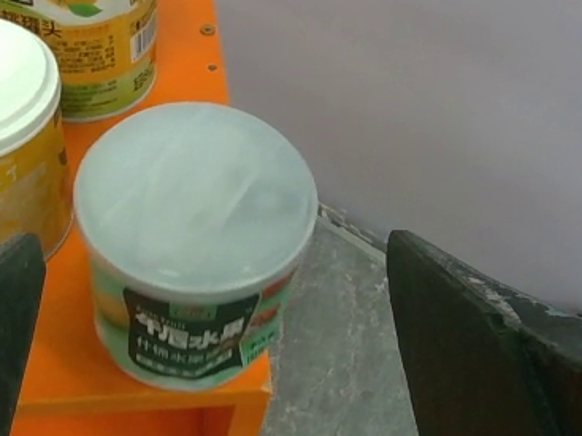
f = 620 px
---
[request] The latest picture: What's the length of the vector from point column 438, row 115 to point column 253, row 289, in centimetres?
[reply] roughly 47.9 cm
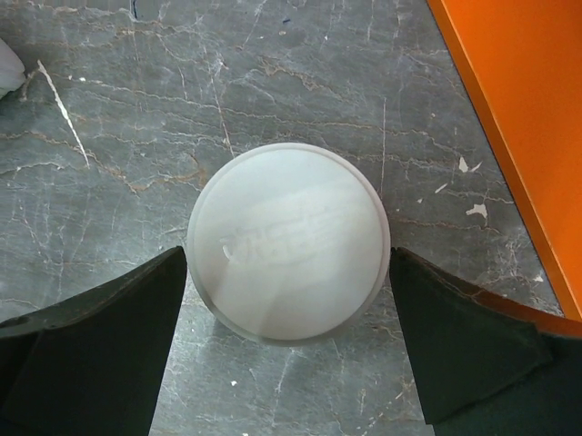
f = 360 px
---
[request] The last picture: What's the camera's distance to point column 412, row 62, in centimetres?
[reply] roughly 19.4 cm
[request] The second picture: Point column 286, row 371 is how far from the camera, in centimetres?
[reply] roughly 18.0 cm
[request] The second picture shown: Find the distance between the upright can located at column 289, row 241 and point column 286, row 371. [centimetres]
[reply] roughly 9.7 cm
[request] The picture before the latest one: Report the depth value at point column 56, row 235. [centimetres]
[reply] roughly 22.3 cm
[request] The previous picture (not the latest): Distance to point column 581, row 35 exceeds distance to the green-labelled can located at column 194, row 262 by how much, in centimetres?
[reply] roughly 32.7 cm
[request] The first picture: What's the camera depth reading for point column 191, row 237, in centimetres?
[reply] roughly 15.9 cm
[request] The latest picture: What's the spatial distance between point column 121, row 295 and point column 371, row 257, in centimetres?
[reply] roughly 7.3 cm
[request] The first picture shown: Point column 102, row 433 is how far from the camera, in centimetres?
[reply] roughly 34.4 cm
